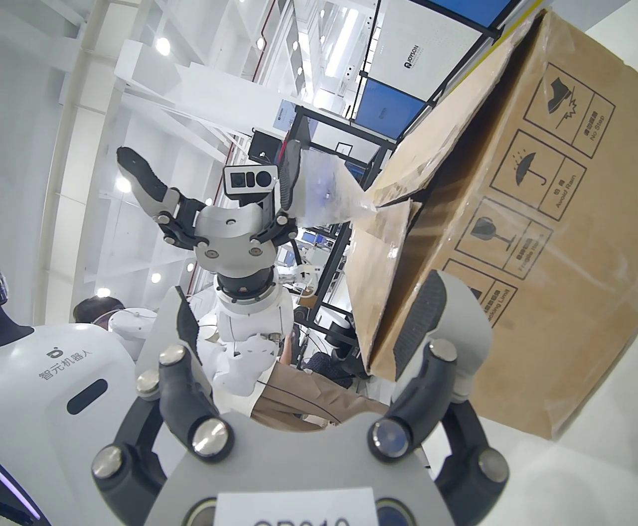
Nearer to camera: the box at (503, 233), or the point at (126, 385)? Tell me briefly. That would be the box at (503, 233).
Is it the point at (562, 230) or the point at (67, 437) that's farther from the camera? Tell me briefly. My answer is the point at (67, 437).
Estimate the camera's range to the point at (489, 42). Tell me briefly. It's roughly 80.6 in from the lens.
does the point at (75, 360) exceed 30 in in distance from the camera Nope
